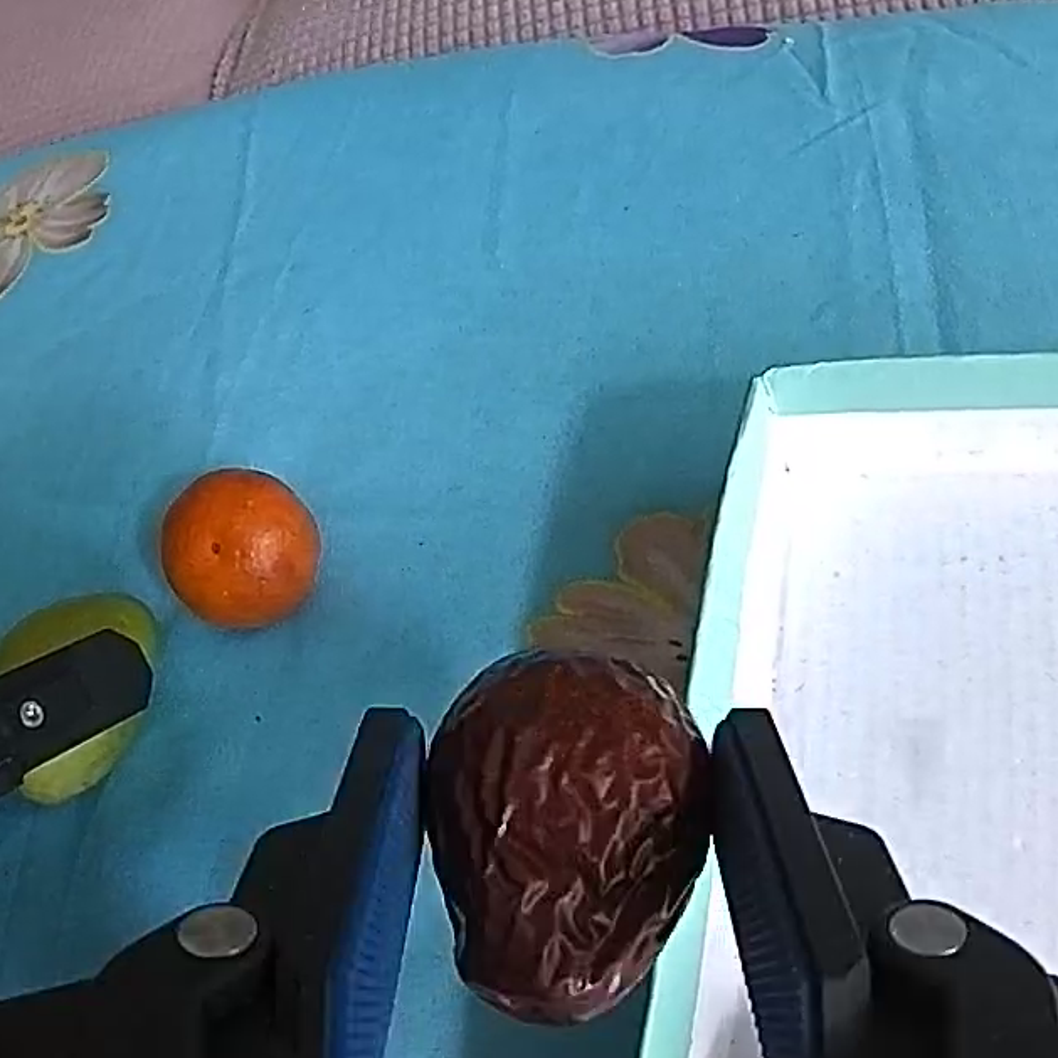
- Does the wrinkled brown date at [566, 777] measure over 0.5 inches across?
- Yes.
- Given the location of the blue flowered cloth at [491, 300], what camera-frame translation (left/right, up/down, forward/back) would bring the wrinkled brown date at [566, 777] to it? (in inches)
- Left: 0.7 inches / up: 2.9 inches / forward: 6.2 inches.
